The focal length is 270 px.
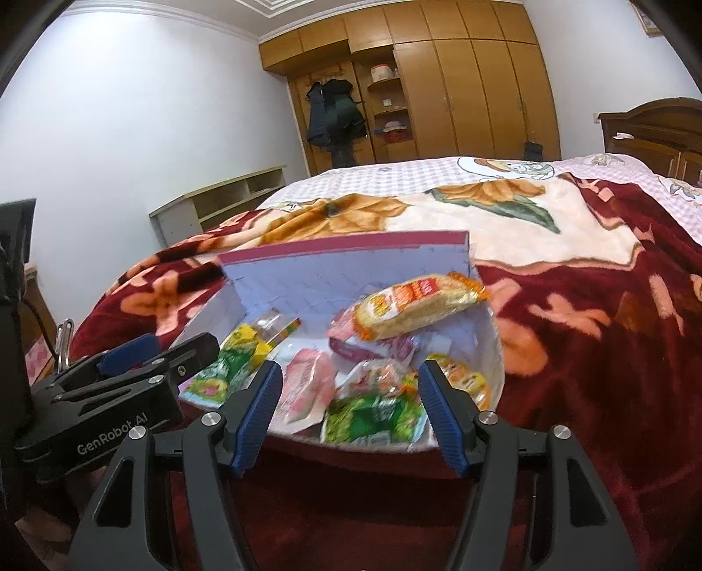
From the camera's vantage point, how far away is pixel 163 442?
0.060m

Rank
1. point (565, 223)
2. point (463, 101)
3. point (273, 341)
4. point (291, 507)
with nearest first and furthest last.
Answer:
point (291, 507), point (273, 341), point (565, 223), point (463, 101)

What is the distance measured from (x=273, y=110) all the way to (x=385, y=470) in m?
3.335

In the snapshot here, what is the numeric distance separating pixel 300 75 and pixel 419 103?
1.715 m

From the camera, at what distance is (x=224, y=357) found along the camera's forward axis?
0.215m

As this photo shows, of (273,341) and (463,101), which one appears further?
(463,101)

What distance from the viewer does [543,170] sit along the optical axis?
0.640 m

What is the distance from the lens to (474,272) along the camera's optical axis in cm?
20.7

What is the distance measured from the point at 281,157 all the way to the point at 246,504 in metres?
3.111

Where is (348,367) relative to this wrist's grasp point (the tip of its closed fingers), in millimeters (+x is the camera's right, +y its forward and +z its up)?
(-4, 95, -25)

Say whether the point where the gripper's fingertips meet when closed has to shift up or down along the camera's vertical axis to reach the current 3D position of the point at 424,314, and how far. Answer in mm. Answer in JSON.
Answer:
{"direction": "up", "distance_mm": 23}

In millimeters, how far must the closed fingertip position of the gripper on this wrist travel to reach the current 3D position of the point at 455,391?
55

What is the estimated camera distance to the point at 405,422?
0.475ft

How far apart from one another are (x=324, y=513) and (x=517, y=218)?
53.8 cm

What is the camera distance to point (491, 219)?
0.448 metres

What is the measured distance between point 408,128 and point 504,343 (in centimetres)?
299.1

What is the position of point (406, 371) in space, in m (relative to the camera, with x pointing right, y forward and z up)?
(0.039, 0.181, -0.053)

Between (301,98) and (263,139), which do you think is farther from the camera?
(301,98)

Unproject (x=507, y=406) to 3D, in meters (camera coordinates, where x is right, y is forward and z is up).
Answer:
(0.107, 0.153, -0.077)

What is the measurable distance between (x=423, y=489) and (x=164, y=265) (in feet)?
1.771

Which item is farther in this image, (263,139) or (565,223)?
(263,139)

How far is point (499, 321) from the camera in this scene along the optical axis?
221 mm

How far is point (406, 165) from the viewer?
91.3cm

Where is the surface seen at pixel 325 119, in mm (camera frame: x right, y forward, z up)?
(-306, 2707, 2085)

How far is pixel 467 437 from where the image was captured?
0.218ft

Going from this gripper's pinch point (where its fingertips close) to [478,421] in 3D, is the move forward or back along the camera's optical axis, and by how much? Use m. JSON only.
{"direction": "back", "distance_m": 0.058}

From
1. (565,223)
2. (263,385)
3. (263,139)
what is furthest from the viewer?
(263,139)
